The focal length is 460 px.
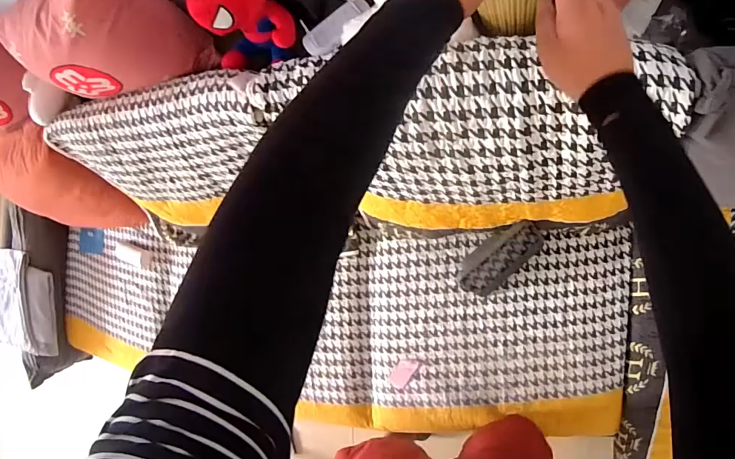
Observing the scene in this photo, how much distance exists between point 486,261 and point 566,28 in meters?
0.680

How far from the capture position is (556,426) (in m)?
0.915

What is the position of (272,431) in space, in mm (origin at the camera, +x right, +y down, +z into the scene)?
(-55, 108, 226)

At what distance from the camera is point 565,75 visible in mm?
351

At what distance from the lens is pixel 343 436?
1.449 m

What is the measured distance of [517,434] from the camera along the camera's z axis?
809mm

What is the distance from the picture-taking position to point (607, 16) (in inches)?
12.89

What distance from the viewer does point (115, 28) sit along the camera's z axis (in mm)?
603

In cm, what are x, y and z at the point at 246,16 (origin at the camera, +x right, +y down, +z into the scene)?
(-20.0, -32.3, 63.8)

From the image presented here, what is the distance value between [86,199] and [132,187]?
0.327 meters

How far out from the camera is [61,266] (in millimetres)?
1384

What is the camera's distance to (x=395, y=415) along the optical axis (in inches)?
39.89

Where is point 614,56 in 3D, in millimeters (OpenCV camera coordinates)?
(204, -147, 323)

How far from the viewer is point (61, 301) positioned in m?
1.378
